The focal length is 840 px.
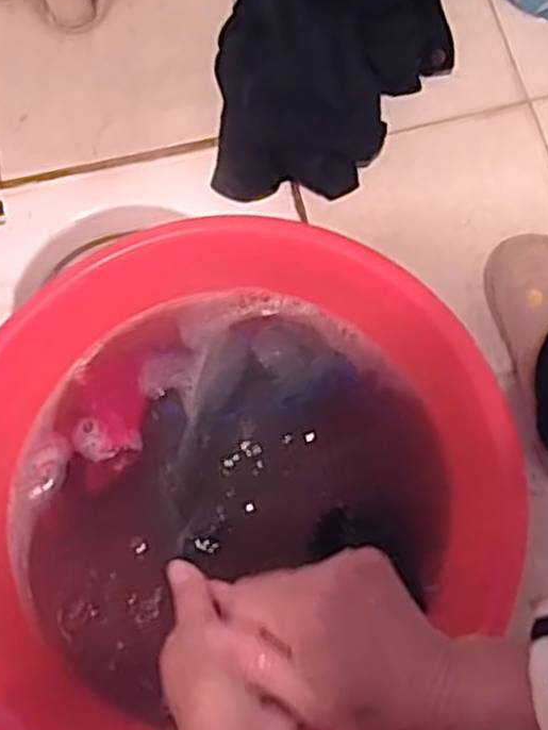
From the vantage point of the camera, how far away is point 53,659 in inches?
29.43

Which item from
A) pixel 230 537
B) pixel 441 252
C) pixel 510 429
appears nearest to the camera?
pixel 510 429

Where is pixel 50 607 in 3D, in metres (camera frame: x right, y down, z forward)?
(-0.190, 0.206, 0.762)

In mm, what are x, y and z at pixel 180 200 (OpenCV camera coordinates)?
(-106, -189, 954)

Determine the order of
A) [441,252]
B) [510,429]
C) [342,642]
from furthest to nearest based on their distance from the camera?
[441,252], [510,429], [342,642]

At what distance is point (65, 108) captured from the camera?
0.982m

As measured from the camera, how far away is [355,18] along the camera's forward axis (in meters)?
0.836

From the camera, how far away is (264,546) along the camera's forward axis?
773 mm

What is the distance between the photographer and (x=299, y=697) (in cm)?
40.9

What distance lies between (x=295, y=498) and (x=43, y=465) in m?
0.232

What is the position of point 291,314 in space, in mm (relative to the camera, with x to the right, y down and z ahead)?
(18, -51, 817)

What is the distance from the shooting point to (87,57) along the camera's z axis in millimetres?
989

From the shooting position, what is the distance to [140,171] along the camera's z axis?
0.964m

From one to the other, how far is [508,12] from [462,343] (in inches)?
20.35

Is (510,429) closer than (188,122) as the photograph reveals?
Yes

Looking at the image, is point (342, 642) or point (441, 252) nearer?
point (342, 642)

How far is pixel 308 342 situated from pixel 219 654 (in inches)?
16.88

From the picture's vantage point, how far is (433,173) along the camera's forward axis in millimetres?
932

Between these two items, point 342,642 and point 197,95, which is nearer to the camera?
point 342,642

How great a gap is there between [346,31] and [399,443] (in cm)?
42.1

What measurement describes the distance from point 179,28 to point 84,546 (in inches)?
23.27

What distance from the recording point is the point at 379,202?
923mm

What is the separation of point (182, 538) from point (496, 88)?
2.018 feet
